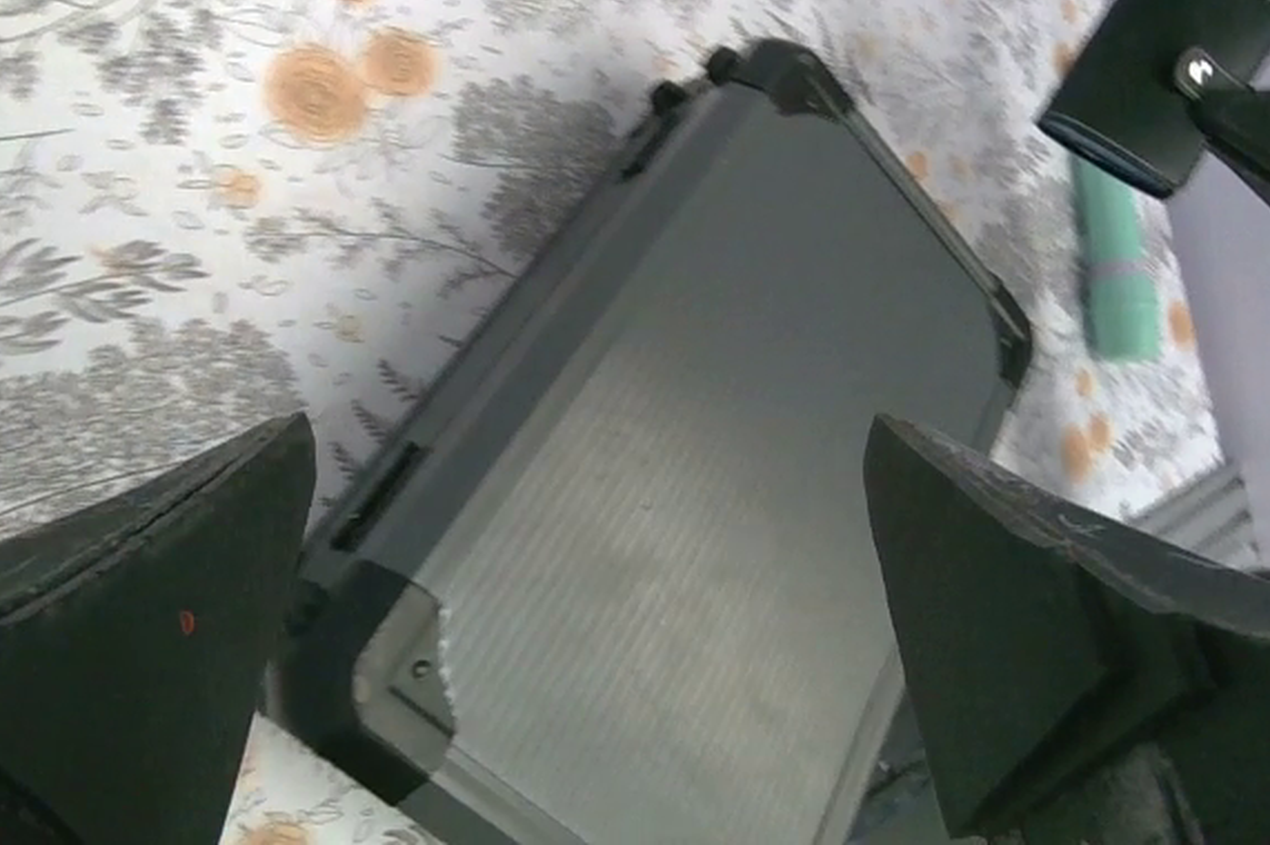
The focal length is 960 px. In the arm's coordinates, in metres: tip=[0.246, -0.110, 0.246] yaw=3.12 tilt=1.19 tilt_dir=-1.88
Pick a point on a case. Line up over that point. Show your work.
Case: pixel (592, 654)
Going straight down, the gripper lands at: (217, 493)
Gap right in the picture ~ 0.093 m
Gap up in the picture ~ -0.050 m
Picture right, in the arm's axes = (cos(yaw), sin(yaw)) = (cos(3.12), sin(3.12)) = (-1.000, 0.022)
Picture up, in the arm's axes = (-sin(yaw), cos(yaw)) = (-0.022, -1.000)
Move = gap right * picture right + gap up * picture up = 0.093 * (-1.000, 0.022) + (-0.050) * (-0.022, -1.000) = (-0.092, 0.052) m
New position = tip + move = (0.246, -0.110) + (-0.092, 0.052) = (0.154, -0.058) m
Distance to move = sqrt((-0.092)**2 + 0.052**2) = 0.106 m
Lined up before moving (within 0.02 m)? 0.106 >= 0.02, so no
